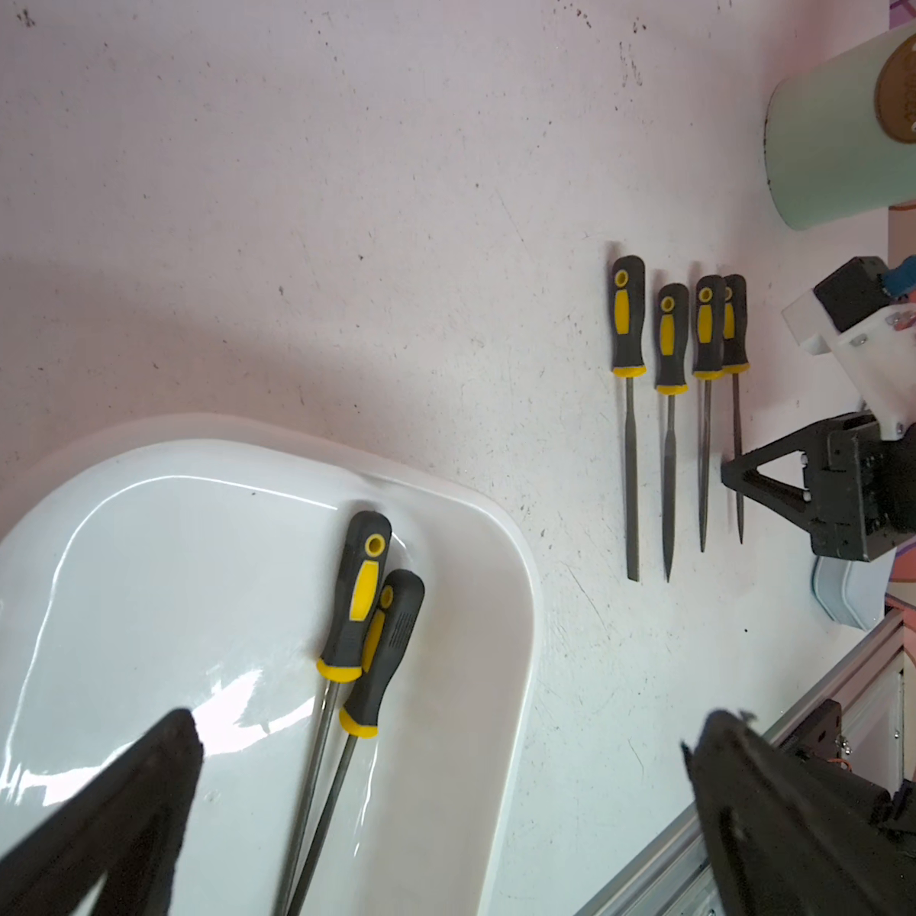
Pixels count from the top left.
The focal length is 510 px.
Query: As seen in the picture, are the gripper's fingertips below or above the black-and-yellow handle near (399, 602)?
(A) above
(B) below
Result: B
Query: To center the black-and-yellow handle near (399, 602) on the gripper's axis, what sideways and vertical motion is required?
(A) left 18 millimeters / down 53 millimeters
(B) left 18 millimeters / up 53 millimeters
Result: A
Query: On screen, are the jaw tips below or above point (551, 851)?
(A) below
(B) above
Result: B
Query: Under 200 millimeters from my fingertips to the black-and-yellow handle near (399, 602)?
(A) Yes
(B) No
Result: A
